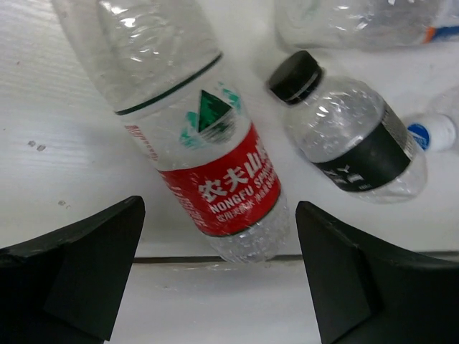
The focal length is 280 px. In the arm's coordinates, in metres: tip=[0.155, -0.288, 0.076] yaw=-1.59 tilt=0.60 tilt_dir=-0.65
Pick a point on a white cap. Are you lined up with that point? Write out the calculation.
White cap: pixel (434, 132)
Spot straight below the gripper: (216, 204)
Offset right in the image ≈ 0.189 m
Offset up in the image ≈ 0.018 m
Image right, in the arm's axes = (cos(yaw), sin(yaw)) = (cos(-1.59), sin(-1.59)) = (-0.019, -1.000)
Image up, in the arm's axes = (-sin(yaw), cos(yaw)) = (1.000, -0.019)
Move = offset right · image right + offset up · image up = 0.189 · (-0.019, -1.000) + 0.018 · (1.000, -0.019) = (0.014, -0.189) m
New position = tip + move = (0.155, -0.288) + (0.014, -0.189) = (0.169, -0.477) m
Length of the move = √(0.014² + (-0.189)²) = 0.190 m
Lined up (within 0.02 m)? 0.190 ≥ 0.02, so no
